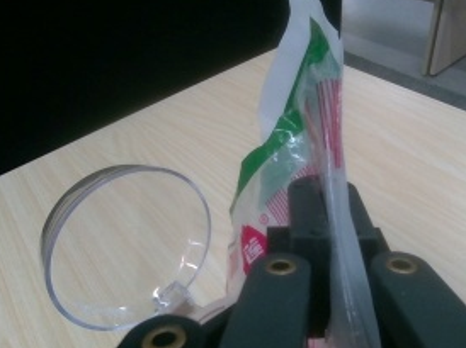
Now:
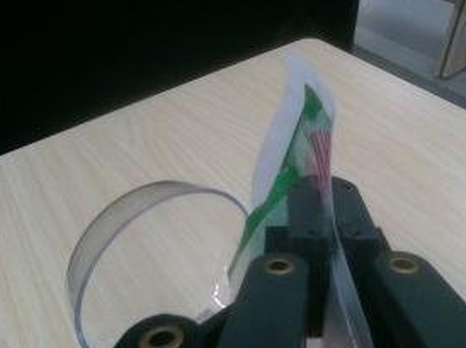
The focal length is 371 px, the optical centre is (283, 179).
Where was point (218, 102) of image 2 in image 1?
[200, 111]
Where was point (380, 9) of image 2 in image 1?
[363, 15]
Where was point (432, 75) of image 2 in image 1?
[420, 73]
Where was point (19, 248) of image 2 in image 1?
[17, 258]
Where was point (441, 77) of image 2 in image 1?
[428, 74]
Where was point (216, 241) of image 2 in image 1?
[200, 237]
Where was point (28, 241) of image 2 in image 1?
[25, 251]
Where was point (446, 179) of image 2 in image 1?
[415, 163]
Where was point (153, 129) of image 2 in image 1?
[140, 141]
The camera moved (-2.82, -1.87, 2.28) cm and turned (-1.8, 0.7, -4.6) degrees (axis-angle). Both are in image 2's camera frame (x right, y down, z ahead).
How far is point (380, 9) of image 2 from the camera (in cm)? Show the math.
Match in image 1: (363, 15)
Lens distortion: small
Corrected for the turn = (363, 15) rotated by (1.8, -0.7, 4.6) degrees = (373, 8)
Parallax in x = 373 - 380 = -7 px, too small to triangulate
Depth by eye ≈ 221.0 cm
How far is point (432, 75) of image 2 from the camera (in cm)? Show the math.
Match in image 1: (420, 73)
Lens distortion: small
Corrected for the turn = (420, 73) rotated by (1.8, -0.7, 4.6) degrees = (425, 72)
Parallax in x = 425 - 432 = -7 px, too small to triangulate
Depth by eye ≈ 168.3 cm
